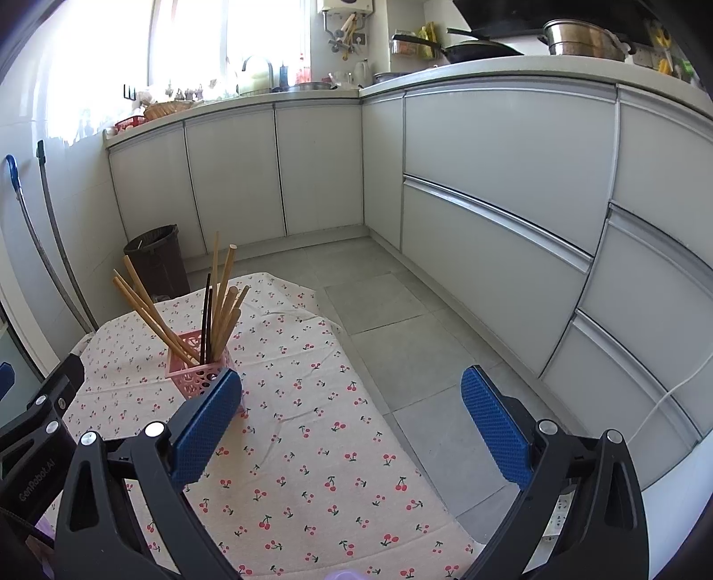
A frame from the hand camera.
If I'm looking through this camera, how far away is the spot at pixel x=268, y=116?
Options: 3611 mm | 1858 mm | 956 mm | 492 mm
956 mm

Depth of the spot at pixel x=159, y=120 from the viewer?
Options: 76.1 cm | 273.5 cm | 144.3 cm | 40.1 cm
76.1 cm

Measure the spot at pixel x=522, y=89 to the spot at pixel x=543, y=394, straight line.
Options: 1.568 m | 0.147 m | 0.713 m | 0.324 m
0.713 m

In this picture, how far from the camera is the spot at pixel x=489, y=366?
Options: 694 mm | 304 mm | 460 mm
694 mm

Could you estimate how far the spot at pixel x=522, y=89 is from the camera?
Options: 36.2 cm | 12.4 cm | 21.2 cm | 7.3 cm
36.2 cm

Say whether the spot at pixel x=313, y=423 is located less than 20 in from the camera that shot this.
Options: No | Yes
Yes

